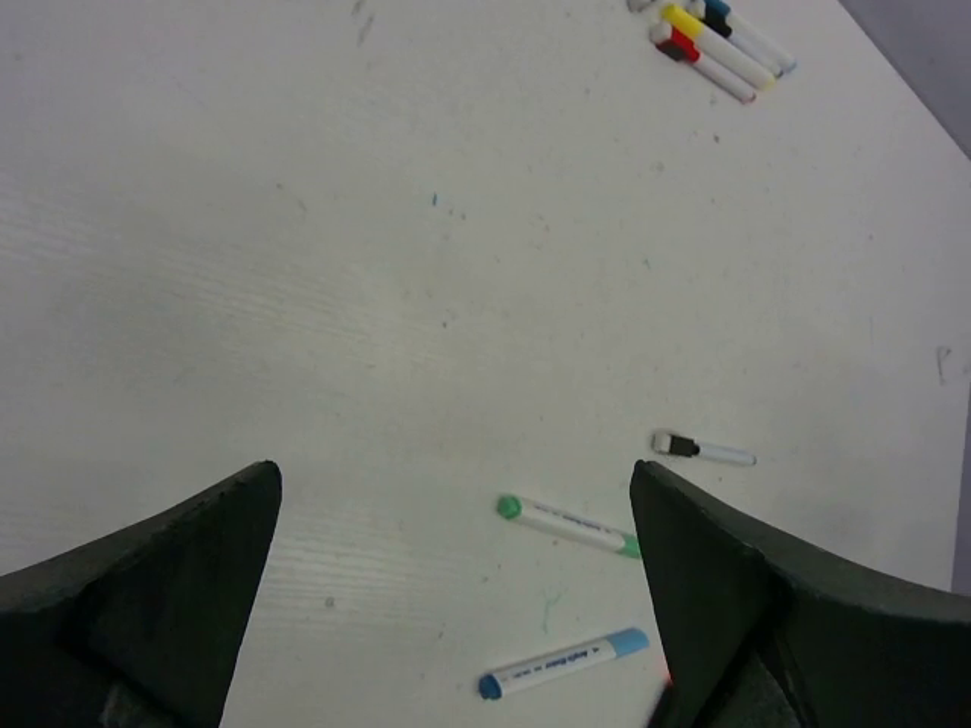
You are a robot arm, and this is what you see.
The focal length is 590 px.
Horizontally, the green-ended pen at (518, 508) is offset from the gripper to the right.
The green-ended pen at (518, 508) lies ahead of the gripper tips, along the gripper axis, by 3.0 inches.
